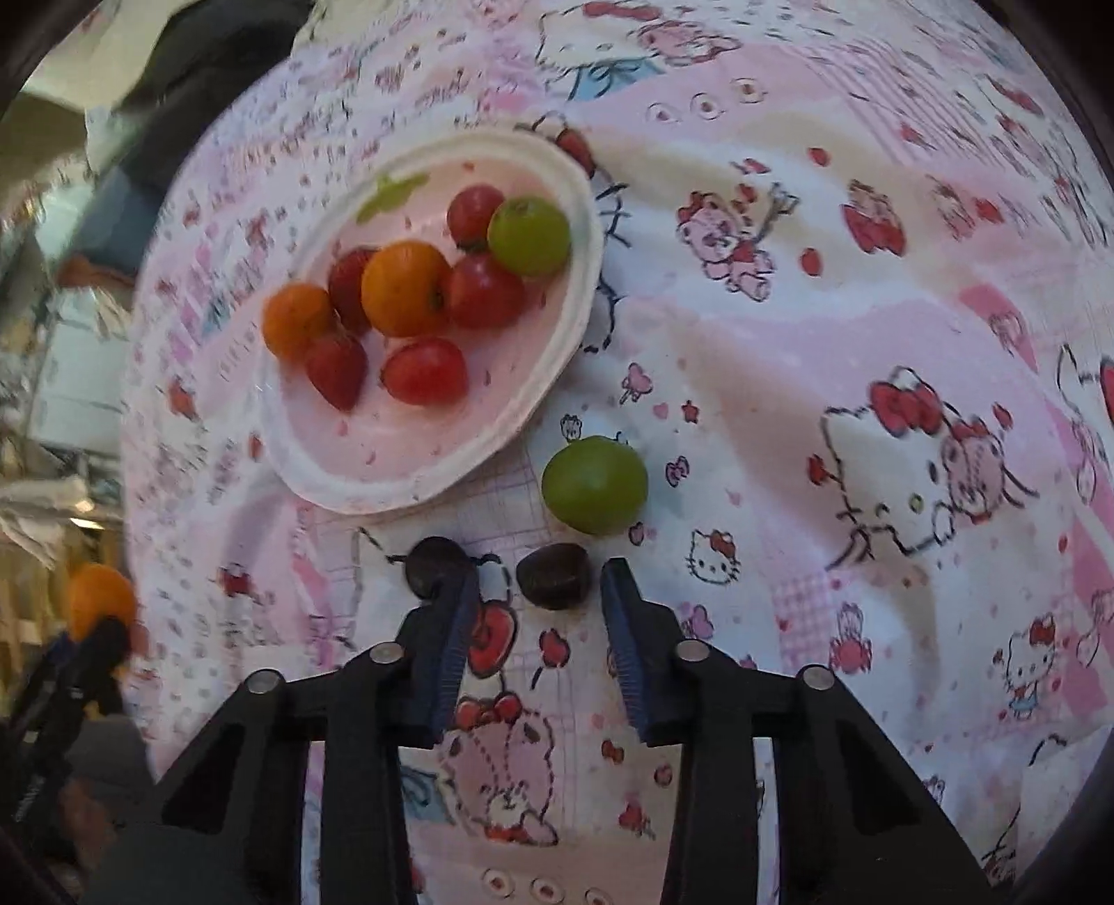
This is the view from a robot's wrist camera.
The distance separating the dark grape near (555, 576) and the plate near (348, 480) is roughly 10.1 cm.
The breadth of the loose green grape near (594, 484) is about 3.2 cm.
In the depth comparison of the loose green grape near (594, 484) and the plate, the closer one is the loose green grape.
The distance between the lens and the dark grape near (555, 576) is 13.1 cm.
